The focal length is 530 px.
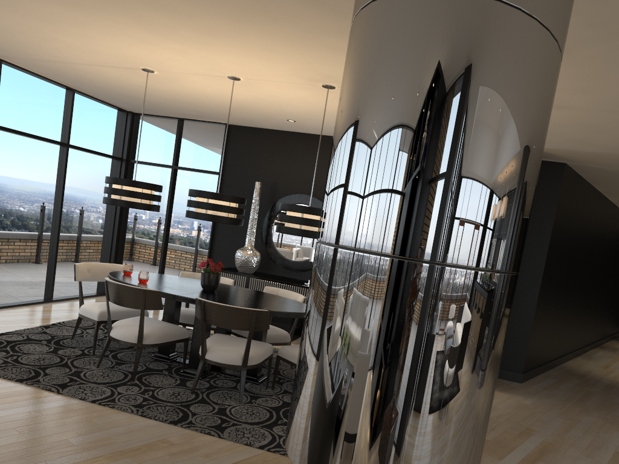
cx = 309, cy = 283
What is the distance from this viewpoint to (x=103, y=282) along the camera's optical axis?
26.2 feet

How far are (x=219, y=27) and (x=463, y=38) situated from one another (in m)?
2.86

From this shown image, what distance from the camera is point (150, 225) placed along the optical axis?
7887 mm

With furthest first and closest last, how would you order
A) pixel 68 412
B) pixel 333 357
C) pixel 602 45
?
pixel 68 412 → pixel 602 45 → pixel 333 357

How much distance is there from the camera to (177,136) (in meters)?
7.62

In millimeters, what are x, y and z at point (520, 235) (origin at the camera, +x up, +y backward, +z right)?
(126, -1410, 557)

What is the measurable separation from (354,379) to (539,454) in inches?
145

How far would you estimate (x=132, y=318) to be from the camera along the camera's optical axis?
15.9 feet

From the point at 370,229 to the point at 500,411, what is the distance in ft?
15.2

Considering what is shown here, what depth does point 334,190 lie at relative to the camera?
1.36 meters

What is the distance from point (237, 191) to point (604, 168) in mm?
4660

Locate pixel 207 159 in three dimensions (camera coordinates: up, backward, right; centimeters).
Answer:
(175, -759, -146)

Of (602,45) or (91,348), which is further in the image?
(91,348)

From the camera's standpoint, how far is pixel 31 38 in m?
4.64

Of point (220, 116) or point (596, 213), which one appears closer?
point (220, 116)

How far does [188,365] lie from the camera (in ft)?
15.9

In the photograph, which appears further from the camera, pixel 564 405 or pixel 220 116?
pixel 220 116

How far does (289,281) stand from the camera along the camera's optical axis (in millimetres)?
6925

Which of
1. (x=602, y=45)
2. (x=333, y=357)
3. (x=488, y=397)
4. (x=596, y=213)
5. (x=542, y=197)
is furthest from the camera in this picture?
(x=596, y=213)

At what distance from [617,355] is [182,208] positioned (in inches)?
333

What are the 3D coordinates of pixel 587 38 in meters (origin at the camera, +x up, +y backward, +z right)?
(1.31, -2.85, 1.48)

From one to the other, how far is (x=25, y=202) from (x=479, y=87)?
6393 mm

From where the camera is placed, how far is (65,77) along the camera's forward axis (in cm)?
604
